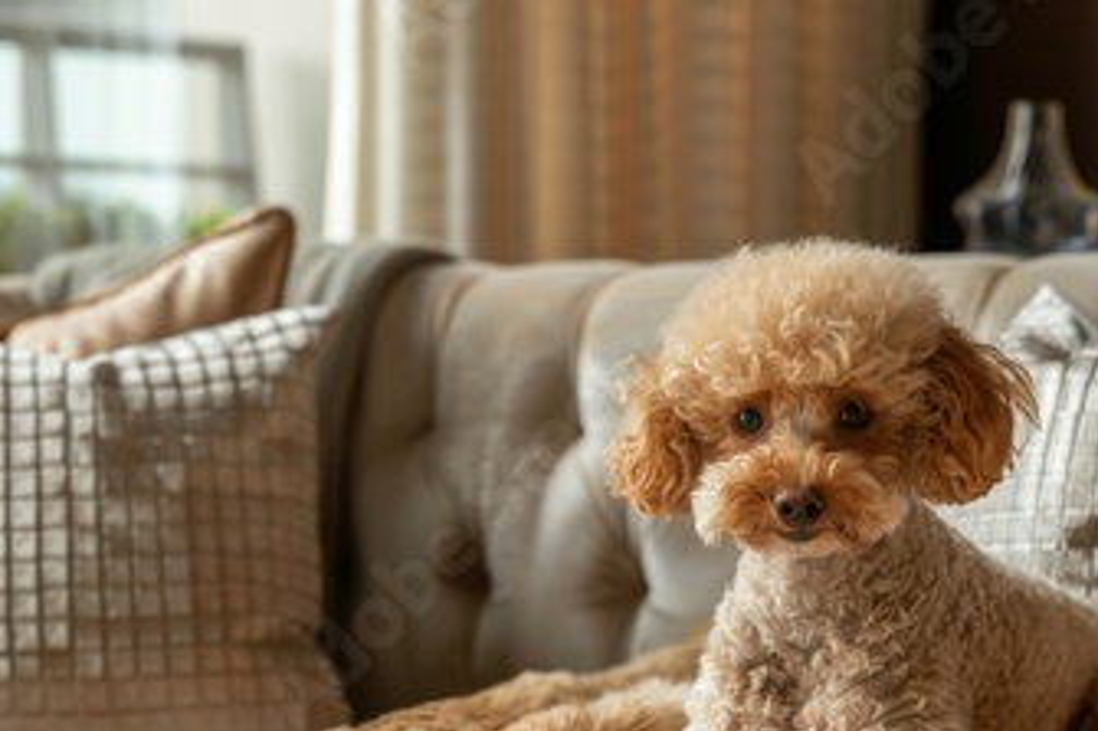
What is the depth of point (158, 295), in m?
2.615
